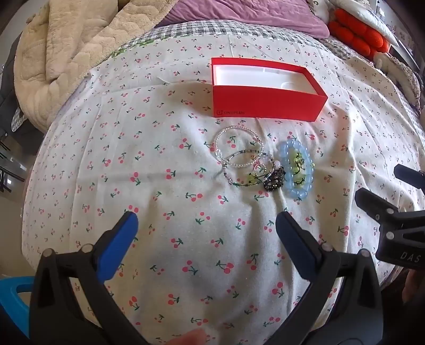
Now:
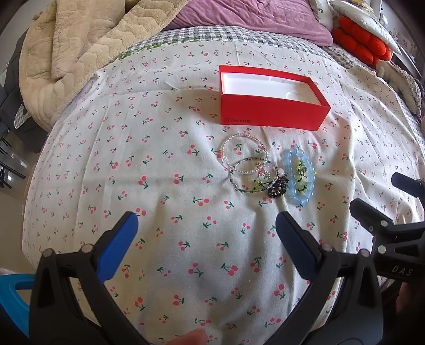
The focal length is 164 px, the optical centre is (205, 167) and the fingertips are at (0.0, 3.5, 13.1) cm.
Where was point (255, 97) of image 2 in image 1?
[248, 88]
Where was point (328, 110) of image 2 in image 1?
[325, 100]
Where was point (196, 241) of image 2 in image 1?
[190, 238]
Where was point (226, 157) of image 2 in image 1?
[219, 150]
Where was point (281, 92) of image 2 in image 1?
[276, 83]
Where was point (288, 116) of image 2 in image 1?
[284, 106]
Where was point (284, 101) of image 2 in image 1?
[280, 91]
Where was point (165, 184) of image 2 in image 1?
[157, 180]
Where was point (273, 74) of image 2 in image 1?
[267, 65]
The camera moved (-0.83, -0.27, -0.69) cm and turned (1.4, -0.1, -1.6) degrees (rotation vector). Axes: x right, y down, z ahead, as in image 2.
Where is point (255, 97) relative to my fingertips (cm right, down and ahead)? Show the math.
Same point in image 1: (248, 88)
Lens distortion: too large to triangulate
Depth by eye: about 19.6 cm
Right of the camera: about 6.6 cm
Down from the camera: about -9.2 cm
Offset = (right, down, depth) - fingertips = (6.6, -9.2, 19.6) - (0.0, 3.5, 13.1) = (6.6, -12.7, 6.5) cm
If I closed now, would that point be between the fingertips? no
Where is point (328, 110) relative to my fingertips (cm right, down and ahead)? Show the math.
Same point in image 1: (325, 100)
Lens distortion: too large to triangulate
Depth by eye: about 19.3 cm
Right of the camera: about 19.3 cm
Down from the camera: about -9.0 cm
Offset = (right, down, depth) - fingertips = (19.3, -9.0, 19.3) - (0.0, 3.5, 13.1) = (19.3, -12.5, 6.2) cm
If I closed now, would that point be between the fingertips? no
